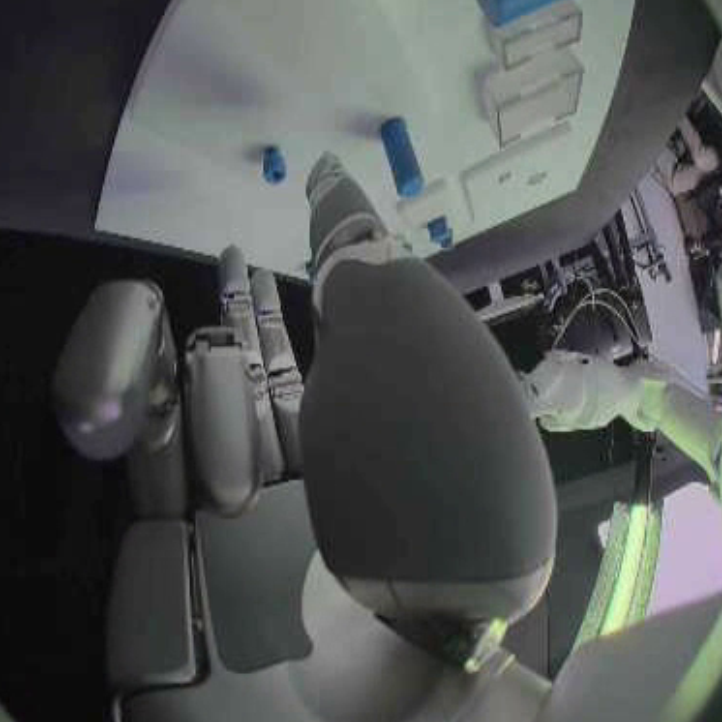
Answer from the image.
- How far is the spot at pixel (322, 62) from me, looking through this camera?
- 9.0cm.
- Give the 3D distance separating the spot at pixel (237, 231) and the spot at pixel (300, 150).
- Best guess: 9.3cm.
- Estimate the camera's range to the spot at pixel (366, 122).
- Depth: 13.2cm.
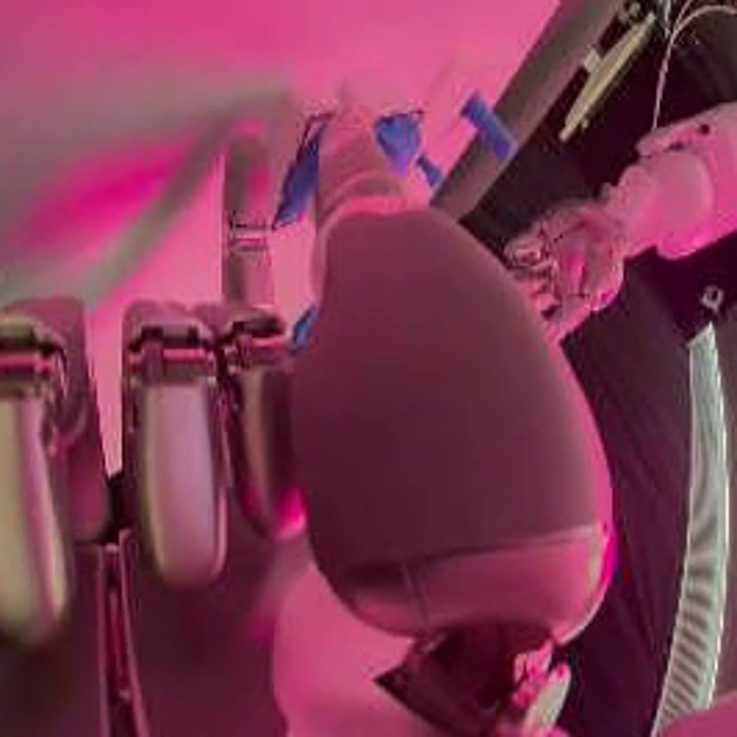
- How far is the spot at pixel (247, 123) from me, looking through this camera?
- 11.7cm.
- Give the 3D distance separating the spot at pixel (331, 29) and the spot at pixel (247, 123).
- Best guess: 4.3cm.
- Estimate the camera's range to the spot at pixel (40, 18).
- Depth: 4.2cm.
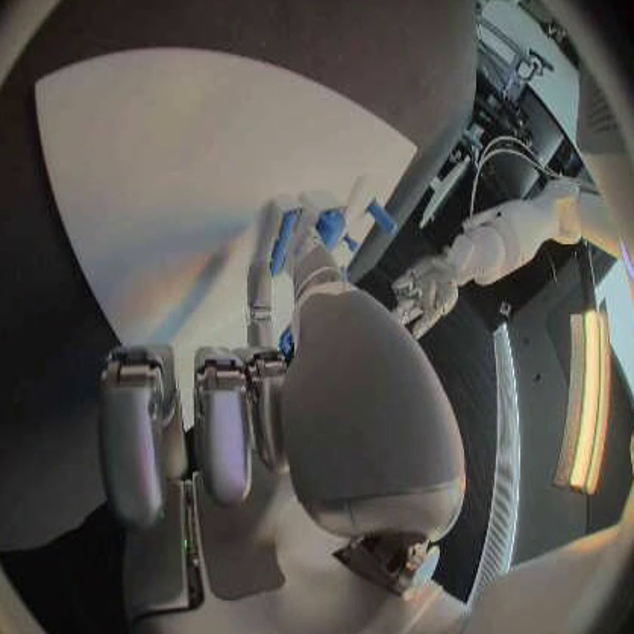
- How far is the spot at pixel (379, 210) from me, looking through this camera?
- 25.4cm.
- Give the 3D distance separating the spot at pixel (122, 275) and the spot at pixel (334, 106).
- Best guess: 15.4cm.
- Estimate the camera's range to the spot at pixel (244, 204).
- Depth: 11.4cm.
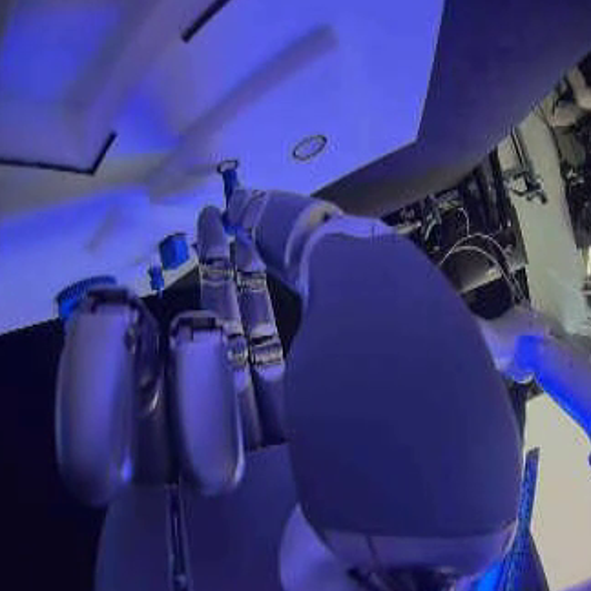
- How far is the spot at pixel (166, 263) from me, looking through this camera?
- 17.4cm.
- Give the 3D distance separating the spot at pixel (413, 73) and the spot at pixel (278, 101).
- Best guess: 8.4cm.
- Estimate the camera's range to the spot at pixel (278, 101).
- Depth: 9.6cm.
